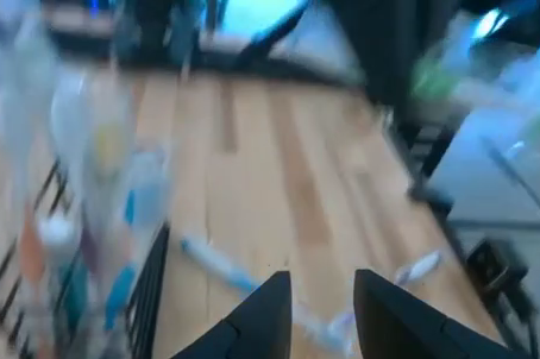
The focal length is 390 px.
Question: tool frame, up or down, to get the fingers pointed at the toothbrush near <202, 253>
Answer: down

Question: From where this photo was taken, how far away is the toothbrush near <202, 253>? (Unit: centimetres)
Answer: 36.1 cm

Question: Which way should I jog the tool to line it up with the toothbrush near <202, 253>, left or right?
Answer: left

